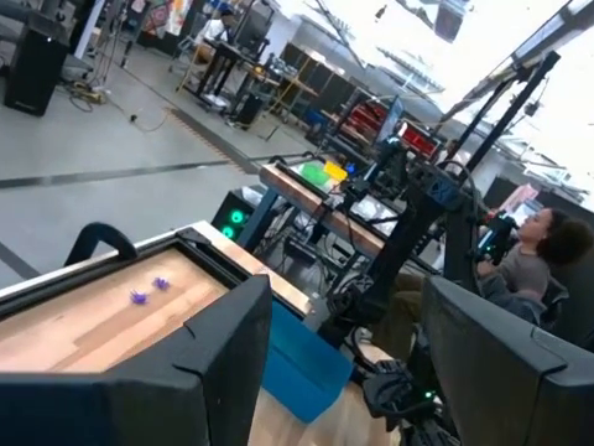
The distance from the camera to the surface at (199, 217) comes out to 310 cm.
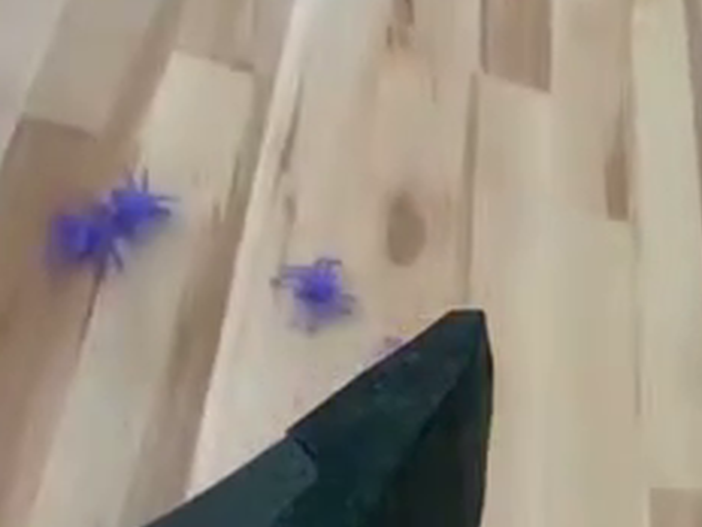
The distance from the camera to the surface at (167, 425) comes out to 36 cm.
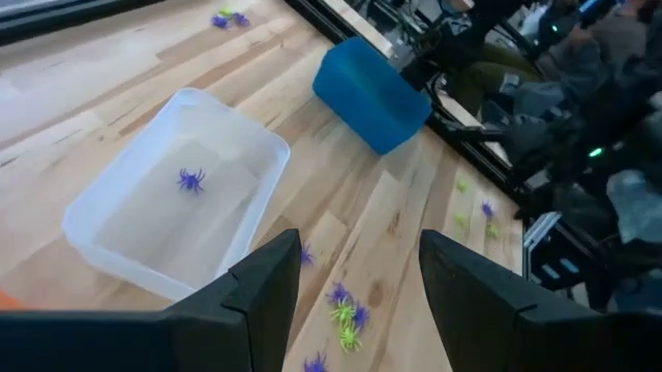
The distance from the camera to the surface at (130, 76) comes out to 38 cm.
